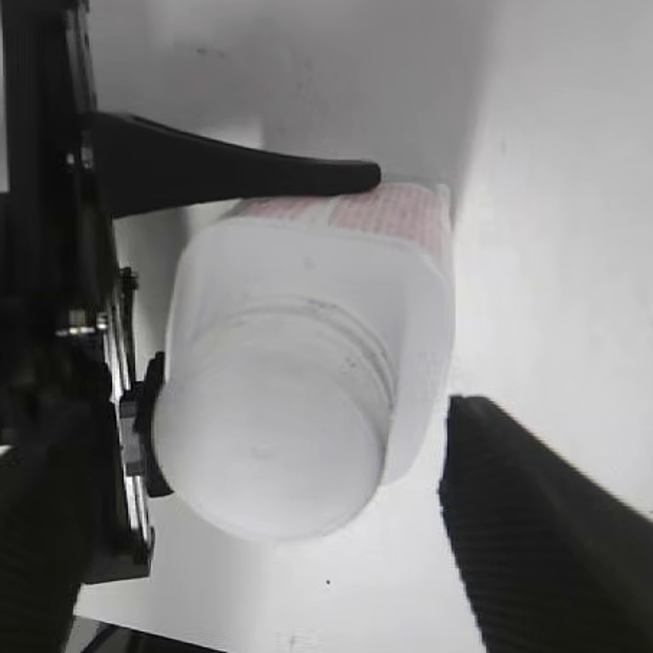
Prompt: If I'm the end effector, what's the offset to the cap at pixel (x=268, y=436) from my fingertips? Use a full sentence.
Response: The end effector reaches the cap at pixel (x=268, y=436) with its fingertips after moving 0.001 m to the left, 0.009 m up and 0.008 m back.

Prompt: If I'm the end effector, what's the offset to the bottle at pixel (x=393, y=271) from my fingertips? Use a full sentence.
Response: The end effector reaches the bottle at pixel (x=393, y=271) with its fingertips after moving 0.023 m to the right, 0.025 m up and 0.019 m forward.

